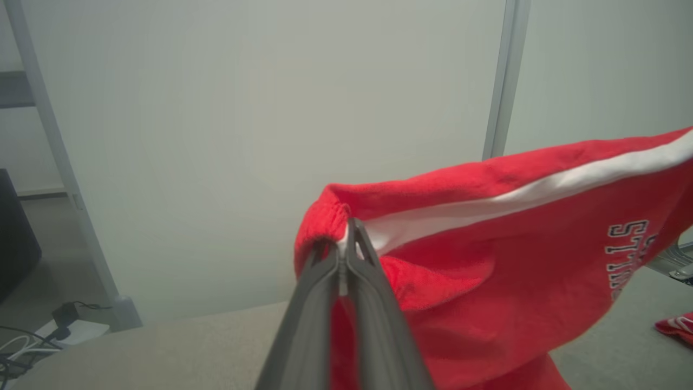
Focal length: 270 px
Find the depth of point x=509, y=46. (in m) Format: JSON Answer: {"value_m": 0.61}
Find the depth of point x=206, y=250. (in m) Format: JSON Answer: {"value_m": 0.59}
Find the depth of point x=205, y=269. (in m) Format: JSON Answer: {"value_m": 0.61}
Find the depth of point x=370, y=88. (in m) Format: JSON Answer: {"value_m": 0.56}
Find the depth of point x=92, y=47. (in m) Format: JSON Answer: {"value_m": 0.42}
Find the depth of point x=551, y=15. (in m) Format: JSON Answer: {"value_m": 0.61}
